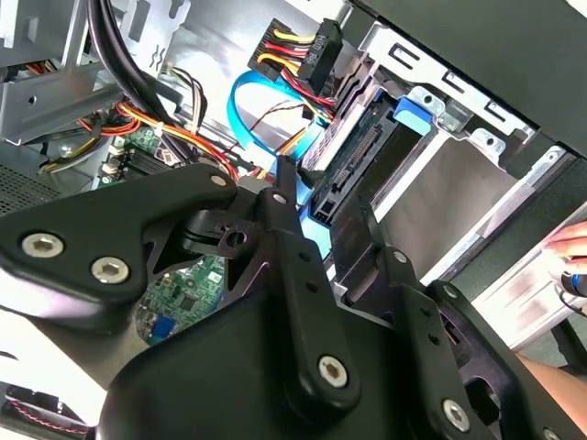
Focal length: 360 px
Please report the distance between the lens and the surface at column 97, row 43. [millimeters]
about 183 mm

Please report the distance between the lens and the disk @ column 359, row 164. [millimeters]
about 180 mm

Please report the distance between the lens and the surface at column 262, row 338. [millimeters]
about 73 mm

Please report the distance between the lens and the surface at column 85, row 122. [millimeters]
about 281 mm

Please report the distance between the lens and the surface at column 127, row 16. [millimeters]
about 237 mm

Please report the distance between the lens and the surface at column 132, row 137. [millimeters]
about 327 mm

how far away is the surface at column 219, row 231 from the camera in this shot
[millimeters]
about 106 mm

